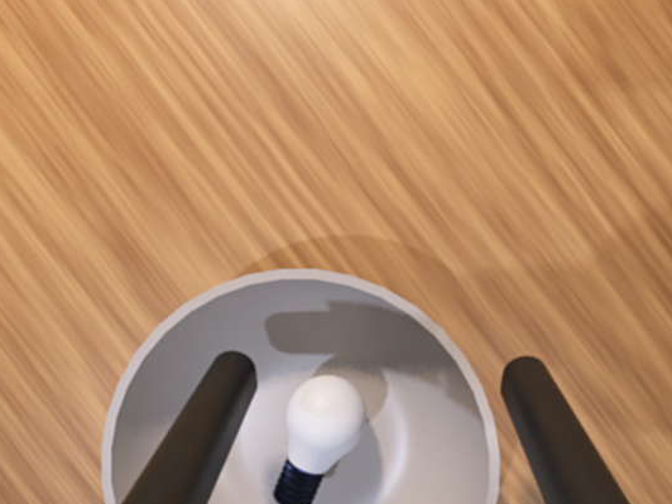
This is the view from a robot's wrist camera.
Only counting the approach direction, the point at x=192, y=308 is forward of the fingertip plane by 10 mm.
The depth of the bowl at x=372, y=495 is 161 mm.
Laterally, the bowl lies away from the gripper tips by 2 mm left.
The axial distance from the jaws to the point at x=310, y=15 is 73 mm.
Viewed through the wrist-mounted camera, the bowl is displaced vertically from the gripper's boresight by 56 mm down.
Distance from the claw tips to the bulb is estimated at 26 mm.
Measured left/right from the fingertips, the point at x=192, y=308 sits 56 mm left.
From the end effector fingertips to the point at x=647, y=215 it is 114 mm.
